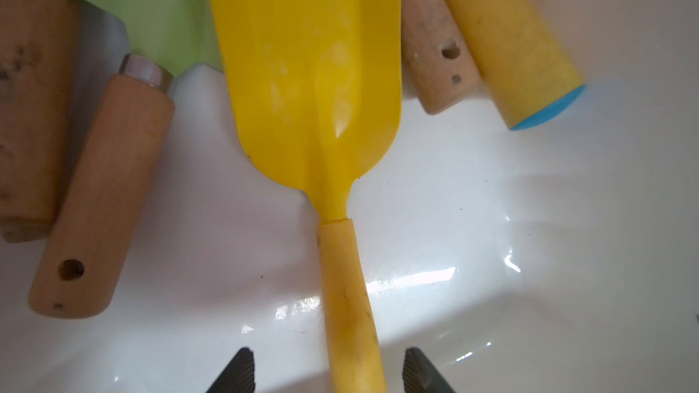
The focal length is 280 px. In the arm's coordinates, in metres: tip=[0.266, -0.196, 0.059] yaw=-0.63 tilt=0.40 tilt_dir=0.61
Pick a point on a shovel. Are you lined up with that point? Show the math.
Shovel: at (308, 23)
Where the gripper would land: (325, 353)
Offset right in the picture ≈ -0.006 m
Offset up in the picture ≈ 0.108 m
Picture right, in the arm's axes = (cos(yaw), sin(yaw)) = (cos(-0.63), sin(-0.63)) = (0.808, -0.589)
Picture up, in the arm's axes = (-sin(yaw), cos(yaw)) = (0.589, 0.808)
Move = offset right · picture right + offset up · picture up = -0.006 · (0.808, -0.589) + 0.108 · (0.589, 0.808) = (0.059, 0.091) m
Goal = tip + move = (0.266, -0.196) + (0.059, 0.091) = (0.325, -0.105) m
Length of the move = √(0.059² + 0.091²) = 0.108 m
Lined up (within 0.02 m)? 0.108 ≥ 0.02, so no
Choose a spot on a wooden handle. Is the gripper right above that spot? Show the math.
Wooden handle: at (84, 255)
Where the gripper would land: (325, 353)
Offset right in the picture ≈ -0.081 m
Offset up in the picture ≈ 0.036 m
Picture right, in the arm's axes = (cos(yaw), sin(yaw)) = (cos(-0.63), sin(-0.63)) = (0.808, -0.589)
Picture up, in the arm's axes = (-sin(yaw), cos(yaw)) = (0.589, 0.808)
Move = offset right · picture right + offset up · picture up = -0.081 · (0.808, -0.589) + 0.036 · (0.589, 0.808) = (-0.044, 0.077) m
Goal = tip + move = (0.266, -0.196) + (-0.044, 0.077) = (0.222, -0.119) m
Length of the move = √((-0.044)² + 0.077²) = 0.089 m
Lined up (within 0.02 m)? 0.089 ≥ 0.02, so no
